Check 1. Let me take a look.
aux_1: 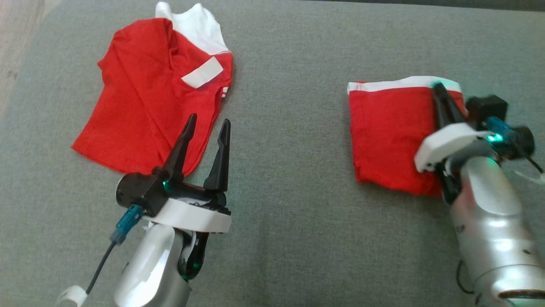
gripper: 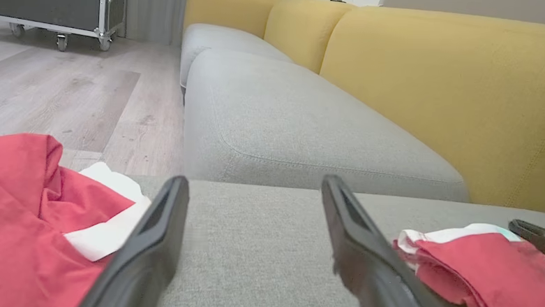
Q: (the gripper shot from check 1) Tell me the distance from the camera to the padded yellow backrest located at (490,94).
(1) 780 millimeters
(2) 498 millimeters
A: 1
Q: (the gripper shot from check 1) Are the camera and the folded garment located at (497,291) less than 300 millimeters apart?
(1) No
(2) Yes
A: 2
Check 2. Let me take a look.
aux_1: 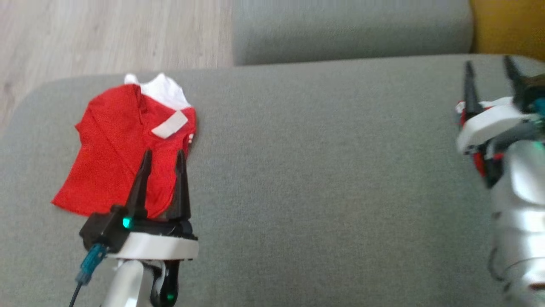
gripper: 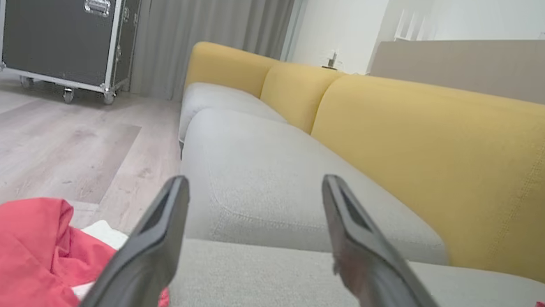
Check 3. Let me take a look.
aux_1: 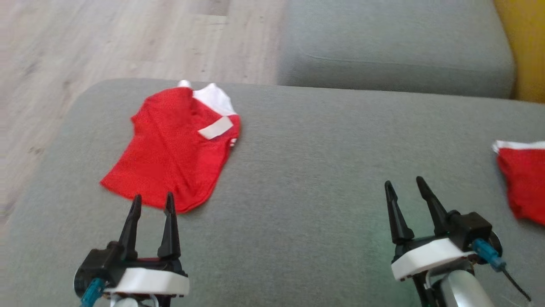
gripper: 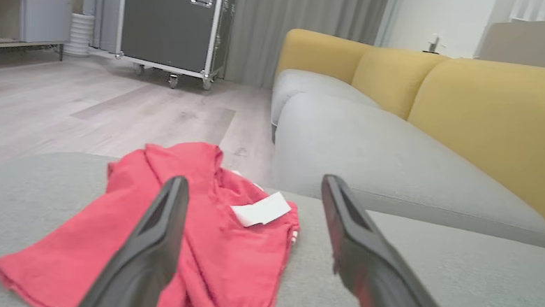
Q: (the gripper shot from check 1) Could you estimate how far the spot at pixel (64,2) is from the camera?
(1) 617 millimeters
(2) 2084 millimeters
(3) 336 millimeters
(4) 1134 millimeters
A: 2
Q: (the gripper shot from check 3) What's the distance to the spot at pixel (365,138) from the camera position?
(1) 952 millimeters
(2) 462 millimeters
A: 1
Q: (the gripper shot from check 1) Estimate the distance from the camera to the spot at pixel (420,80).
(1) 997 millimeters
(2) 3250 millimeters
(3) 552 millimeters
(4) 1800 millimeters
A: 1
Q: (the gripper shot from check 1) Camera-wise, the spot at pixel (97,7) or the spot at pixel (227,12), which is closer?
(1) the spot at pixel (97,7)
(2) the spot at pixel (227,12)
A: 1
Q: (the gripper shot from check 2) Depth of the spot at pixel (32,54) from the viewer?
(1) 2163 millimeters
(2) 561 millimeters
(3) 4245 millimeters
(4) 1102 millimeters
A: 1
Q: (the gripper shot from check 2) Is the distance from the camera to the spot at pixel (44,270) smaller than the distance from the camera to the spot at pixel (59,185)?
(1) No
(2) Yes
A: 2
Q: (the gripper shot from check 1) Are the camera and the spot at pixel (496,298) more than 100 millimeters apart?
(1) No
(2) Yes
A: 2
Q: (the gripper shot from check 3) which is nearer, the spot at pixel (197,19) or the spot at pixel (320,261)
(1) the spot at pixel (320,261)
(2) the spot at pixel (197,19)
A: 1
